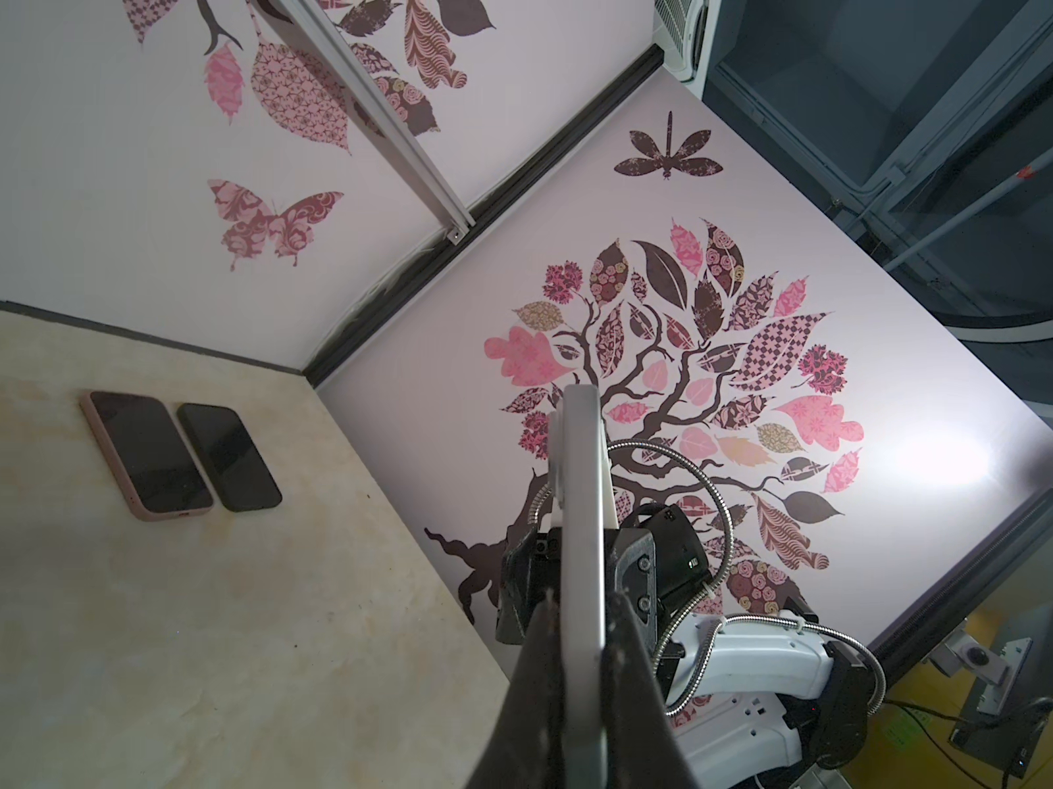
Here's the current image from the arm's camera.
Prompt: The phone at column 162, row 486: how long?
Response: about 14.6 centimeters

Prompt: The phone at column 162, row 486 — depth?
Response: about 43.6 centimeters

